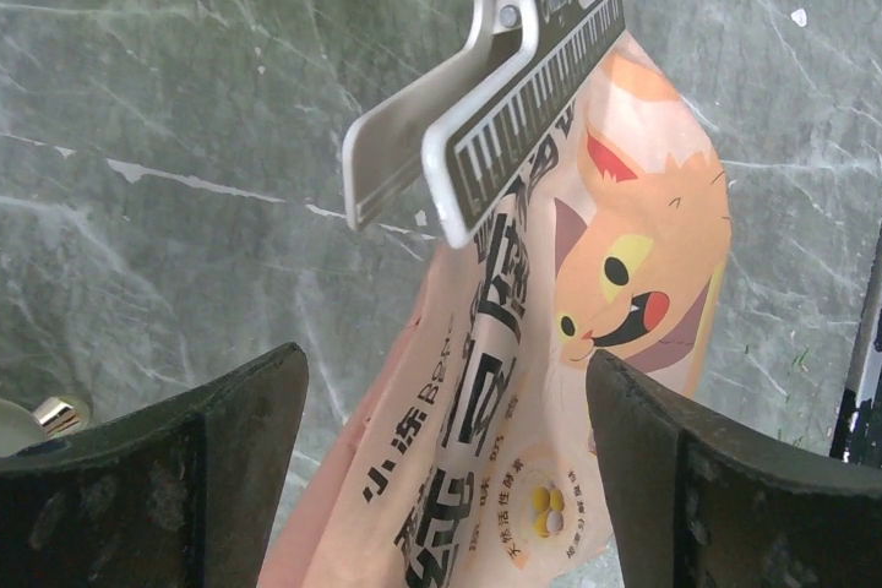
- lateral gap from the fingertips to the bag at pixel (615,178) (inches): 2.2 right
- gripper approach offset of the bag (inches): 2.5
